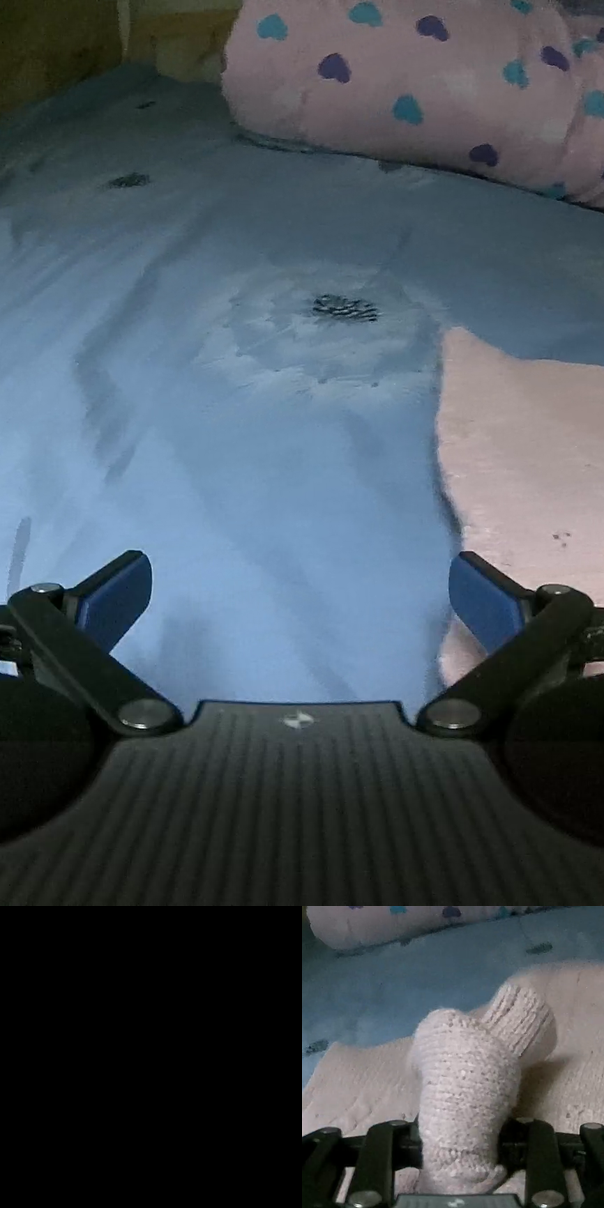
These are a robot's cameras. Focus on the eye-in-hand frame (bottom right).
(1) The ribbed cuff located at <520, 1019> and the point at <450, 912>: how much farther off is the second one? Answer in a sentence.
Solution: Taking the ribbed cuff located at <520, 1019> as the reference, the point at <450, 912> is farther away by 50.5cm.
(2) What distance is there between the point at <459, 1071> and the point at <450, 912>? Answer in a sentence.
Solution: Going straight from the point at <459, 1071> to the point at <450, 912> covers 61.9cm.
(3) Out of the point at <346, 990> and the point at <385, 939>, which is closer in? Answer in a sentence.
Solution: Comparing the point at <346, 990> with the point at <385, 939>, the nearer to the camera is the point at <346, 990>.
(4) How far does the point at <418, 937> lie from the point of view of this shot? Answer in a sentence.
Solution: The image puts the point at <418, 937> at a depth of 70.4cm.
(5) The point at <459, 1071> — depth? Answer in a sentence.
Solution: The camera depth at the point at <459, 1071> is 11.1cm.
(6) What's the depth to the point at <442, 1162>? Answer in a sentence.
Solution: Seen from the camera, the point at <442, 1162> lies at a depth of 9.5cm.
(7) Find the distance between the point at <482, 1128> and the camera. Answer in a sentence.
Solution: Relative to the camera, the point at <482, 1128> sits at a depth of 10.0cm.
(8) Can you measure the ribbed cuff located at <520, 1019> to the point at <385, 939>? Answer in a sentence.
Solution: distance from the ribbed cuff located at <520, 1019> to the point at <385, 939> is roughly 67.4cm
